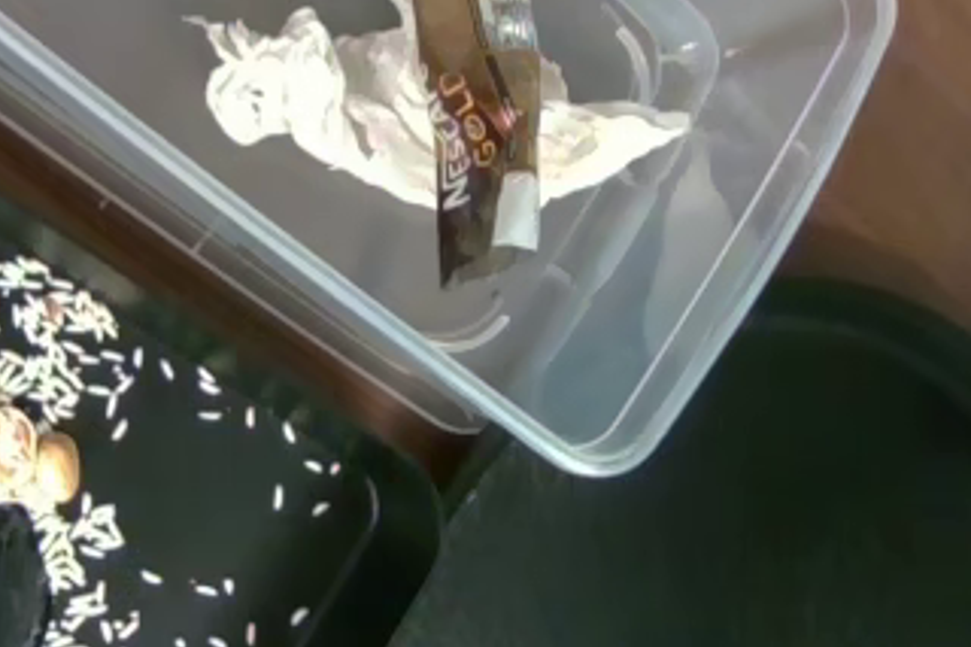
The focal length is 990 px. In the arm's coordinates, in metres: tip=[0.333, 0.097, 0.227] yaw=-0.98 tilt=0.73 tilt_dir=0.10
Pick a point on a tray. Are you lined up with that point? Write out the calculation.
Tray: at (268, 502)
Where the gripper would land, going straight down: (235, 430)
Gap right in the picture ~ 0.012 m
Gap up in the picture ~ -0.022 m
Picture right, in the arm's axes = (cos(yaw), sin(yaw)) = (cos(-0.98), sin(-0.98)) = (0.557, -0.830)
Picture up, in the arm's axes = (-sin(yaw), cos(yaw)) = (0.830, 0.557)
Move = gap right * picture right + gap up * picture up = 0.012 * (0.557, -0.830) + (-0.022) * (0.830, 0.557) = (-0.012, -0.022) m
Target = tip + move = (0.333, 0.097) + (-0.012, -0.022) = (0.321, 0.075) m
Distance to move = sqrt((-0.012)**2 + (-0.022)**2) = 0.025 m
Lined up (within 0.02 m)? 0.025 >= 0.02, so no
